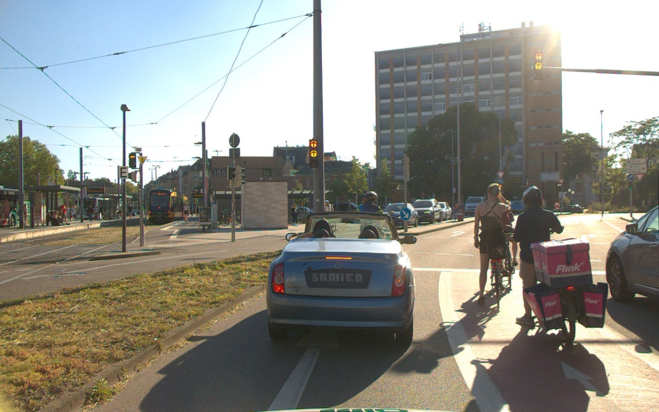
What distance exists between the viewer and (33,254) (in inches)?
780

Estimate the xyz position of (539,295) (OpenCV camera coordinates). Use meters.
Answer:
(2.25, 0.97, 6.09)

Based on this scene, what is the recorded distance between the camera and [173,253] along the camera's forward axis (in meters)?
19.2

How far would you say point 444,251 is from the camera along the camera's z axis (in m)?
17.5

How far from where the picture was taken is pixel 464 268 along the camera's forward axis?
13.3 metres

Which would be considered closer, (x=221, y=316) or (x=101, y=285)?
(x=221, y=316)

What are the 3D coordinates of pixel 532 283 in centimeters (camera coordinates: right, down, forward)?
(256, 100, 719)

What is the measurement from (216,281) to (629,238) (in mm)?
6917

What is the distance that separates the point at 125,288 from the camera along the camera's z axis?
29.4 feet

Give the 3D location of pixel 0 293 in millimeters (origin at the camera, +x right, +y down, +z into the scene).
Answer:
(-6224, 1600, 10313)

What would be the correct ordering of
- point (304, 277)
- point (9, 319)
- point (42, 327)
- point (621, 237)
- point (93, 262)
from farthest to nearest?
point (93, 262) > point (621, 237) > point (9, 319) > point (42, 327) > point (304, 277)

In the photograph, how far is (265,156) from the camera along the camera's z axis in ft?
237

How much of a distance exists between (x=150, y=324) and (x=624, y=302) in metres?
7.19

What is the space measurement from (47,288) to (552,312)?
356 inches

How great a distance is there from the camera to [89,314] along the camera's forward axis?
22.6ft

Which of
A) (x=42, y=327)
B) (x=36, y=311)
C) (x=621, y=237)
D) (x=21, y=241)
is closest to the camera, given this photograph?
(x=42, y=327)

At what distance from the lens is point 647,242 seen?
8.17 m

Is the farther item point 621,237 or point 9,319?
point 621,237

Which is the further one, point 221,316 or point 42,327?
point 221,316

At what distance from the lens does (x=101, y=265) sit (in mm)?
14915

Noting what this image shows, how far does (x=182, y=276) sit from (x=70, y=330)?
4184 millimetres

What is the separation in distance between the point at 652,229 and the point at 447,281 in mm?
3900

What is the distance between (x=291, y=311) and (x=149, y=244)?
18267 mm
